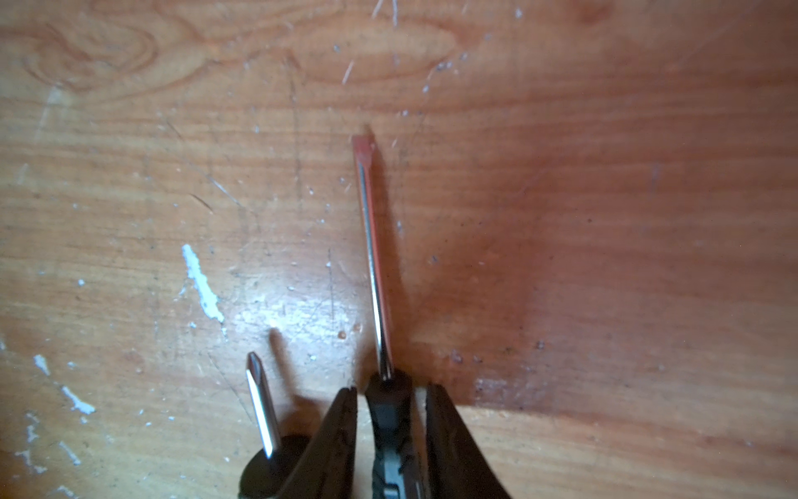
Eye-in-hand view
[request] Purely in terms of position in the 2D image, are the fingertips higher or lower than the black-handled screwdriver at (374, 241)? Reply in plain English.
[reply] In the 2D image, the fingertips appear lower than the black-handled screwdriver at (374, 241).
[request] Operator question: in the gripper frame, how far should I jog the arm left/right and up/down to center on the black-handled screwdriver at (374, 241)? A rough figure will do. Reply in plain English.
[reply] You'd move 1 centimeter to the left and 5 centimeters up.
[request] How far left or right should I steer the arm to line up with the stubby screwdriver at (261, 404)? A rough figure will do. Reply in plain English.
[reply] It's 4 centimeters to the left.
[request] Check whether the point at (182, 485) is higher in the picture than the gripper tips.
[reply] No.
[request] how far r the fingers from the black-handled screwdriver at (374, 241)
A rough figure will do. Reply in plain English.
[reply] 5 centimeters in a straight line.
